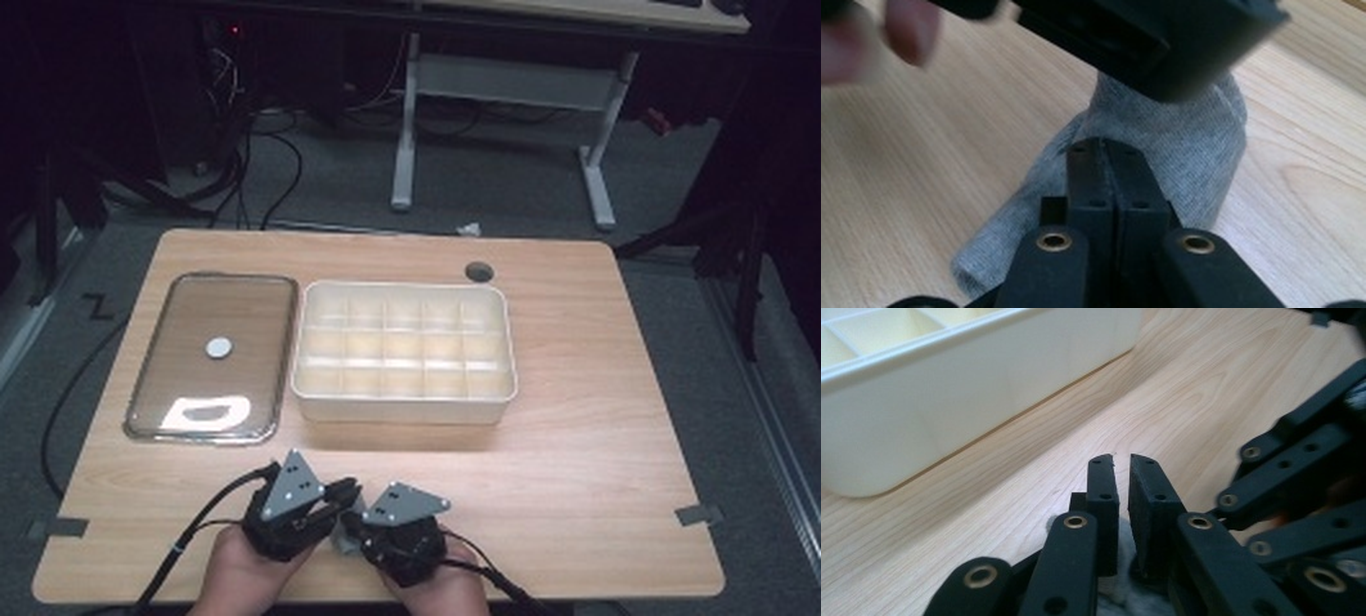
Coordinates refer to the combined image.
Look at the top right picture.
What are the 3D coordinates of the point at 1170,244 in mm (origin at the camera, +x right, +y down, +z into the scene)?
(12, 15, 69)

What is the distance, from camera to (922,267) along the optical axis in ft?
0.40

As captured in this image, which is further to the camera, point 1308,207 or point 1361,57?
point 1361,57

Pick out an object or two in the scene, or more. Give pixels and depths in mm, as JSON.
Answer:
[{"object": "grey sock", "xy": [1160, 149], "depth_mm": 111}]

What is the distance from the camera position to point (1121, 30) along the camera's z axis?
7.2 cm

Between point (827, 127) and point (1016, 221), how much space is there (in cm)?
10.0

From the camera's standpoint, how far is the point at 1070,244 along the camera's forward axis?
0.223ft

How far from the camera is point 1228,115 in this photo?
0.11m

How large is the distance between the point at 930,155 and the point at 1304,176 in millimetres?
122

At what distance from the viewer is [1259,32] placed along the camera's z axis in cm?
7.2

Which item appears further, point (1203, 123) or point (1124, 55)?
point (1203, 123)

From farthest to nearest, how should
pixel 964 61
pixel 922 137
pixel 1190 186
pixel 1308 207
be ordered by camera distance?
pixel 964 61
pixel 922 137
pixel 1308 207
pixel 1190 186

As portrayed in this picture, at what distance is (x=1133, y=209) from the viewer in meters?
0.07

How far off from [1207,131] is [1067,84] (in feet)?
0.22

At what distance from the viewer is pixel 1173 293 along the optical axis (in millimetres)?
64

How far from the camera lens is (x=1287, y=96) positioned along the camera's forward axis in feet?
0.51

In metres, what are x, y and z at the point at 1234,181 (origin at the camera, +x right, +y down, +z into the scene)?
(0.043, 0.009, 0.134)
